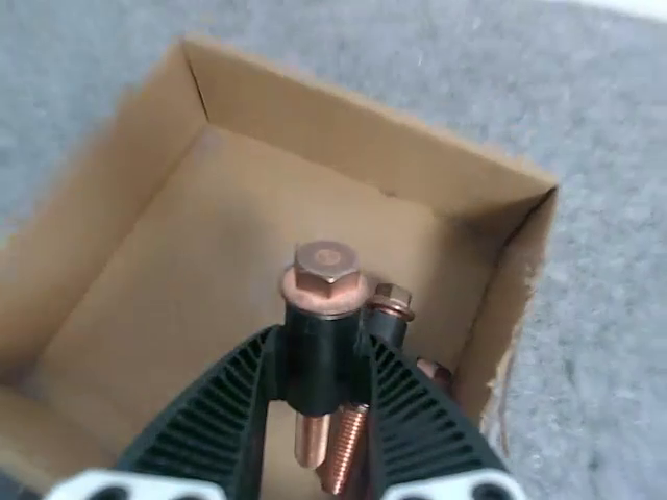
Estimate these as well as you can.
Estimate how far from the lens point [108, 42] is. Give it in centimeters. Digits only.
26.2
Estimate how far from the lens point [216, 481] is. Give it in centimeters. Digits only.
7.9
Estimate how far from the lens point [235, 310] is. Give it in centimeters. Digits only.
19.5
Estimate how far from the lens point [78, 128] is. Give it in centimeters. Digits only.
23.6
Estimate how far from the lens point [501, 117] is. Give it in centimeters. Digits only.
24.2
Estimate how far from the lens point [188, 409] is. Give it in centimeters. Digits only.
9.1
